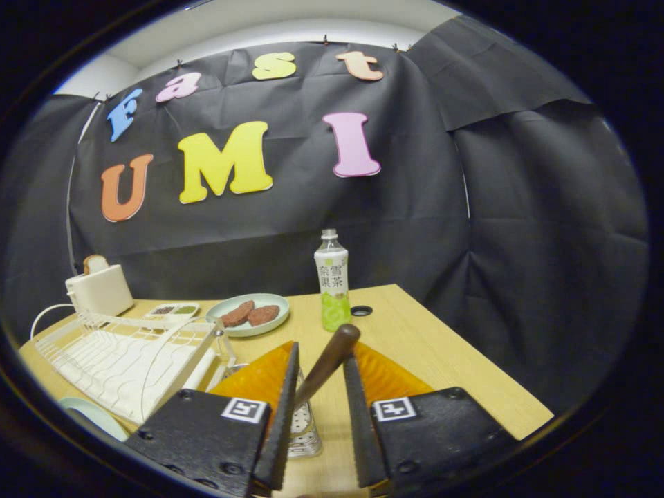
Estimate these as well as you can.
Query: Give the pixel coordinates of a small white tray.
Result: <175, 310>
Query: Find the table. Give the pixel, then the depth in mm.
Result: <461, 373>, 222 millimeters
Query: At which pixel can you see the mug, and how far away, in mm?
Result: Not found
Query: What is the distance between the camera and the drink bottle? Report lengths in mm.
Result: Roughly 384 millimeters
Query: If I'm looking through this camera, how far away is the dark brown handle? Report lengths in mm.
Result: Roughly 108 millimeters
